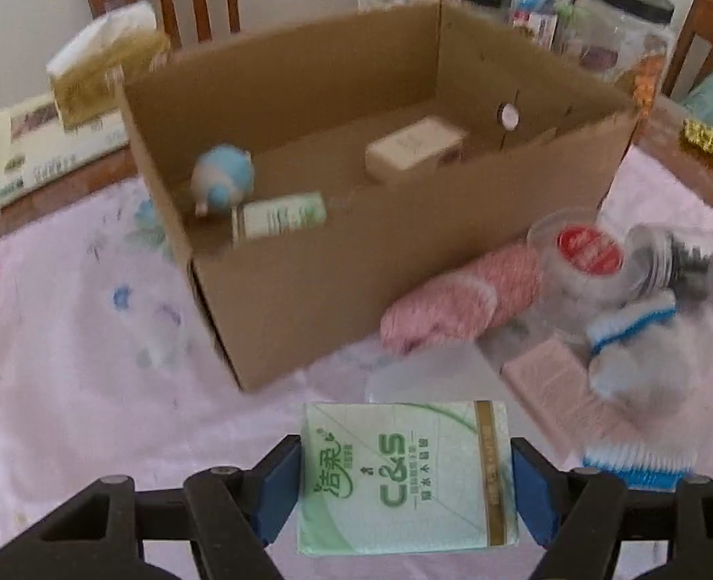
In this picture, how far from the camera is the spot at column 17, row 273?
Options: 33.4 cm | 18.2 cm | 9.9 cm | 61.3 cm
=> 33.4 cm
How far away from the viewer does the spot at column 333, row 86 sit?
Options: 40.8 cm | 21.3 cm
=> 40.8 cm
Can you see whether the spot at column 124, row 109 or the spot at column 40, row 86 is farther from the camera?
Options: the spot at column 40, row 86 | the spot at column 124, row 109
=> the spot at column 40, row 86
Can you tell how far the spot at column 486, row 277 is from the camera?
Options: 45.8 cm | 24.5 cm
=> 24.5 cm
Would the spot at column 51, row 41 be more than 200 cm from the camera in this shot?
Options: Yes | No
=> No
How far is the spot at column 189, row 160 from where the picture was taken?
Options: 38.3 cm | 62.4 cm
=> 38.3 cm
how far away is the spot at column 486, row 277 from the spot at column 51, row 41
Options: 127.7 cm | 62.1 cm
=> 127.7 cm
